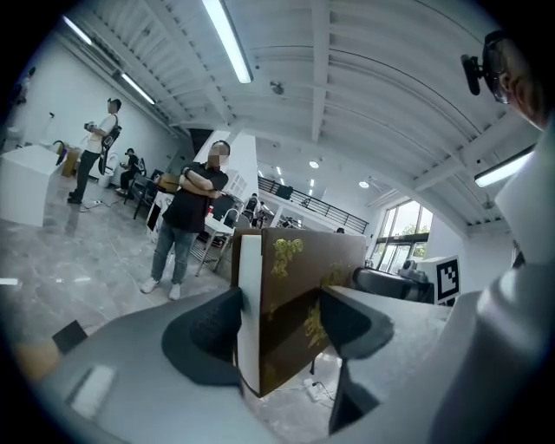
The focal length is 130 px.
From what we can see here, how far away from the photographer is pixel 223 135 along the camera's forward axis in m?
2.715

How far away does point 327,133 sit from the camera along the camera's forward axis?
1822 mm

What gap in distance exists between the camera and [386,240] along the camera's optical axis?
196.91 inches

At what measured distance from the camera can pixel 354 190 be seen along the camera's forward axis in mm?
7176

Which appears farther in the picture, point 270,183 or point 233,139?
point 270,183

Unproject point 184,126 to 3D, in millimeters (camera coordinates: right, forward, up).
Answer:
(-2870, 2821, 2986)

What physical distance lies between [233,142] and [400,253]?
6.419 metres

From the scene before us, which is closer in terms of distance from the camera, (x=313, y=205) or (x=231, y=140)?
(x=231, y=140)

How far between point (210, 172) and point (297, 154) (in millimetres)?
7599

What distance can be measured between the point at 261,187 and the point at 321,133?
22.935ft

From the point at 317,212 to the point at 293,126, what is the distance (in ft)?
19.931

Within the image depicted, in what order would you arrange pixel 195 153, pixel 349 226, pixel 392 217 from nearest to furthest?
pixel 195 153, pixel 392 217, pixel 349 226

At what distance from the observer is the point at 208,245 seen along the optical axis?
1683mm

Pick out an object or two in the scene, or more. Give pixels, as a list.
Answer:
- book (300,285)

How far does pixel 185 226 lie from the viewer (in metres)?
1.025

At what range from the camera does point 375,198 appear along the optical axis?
6518mm

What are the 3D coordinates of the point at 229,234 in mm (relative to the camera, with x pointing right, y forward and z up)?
(-829, 2052, -150)

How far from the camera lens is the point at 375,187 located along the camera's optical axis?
6.065 meters
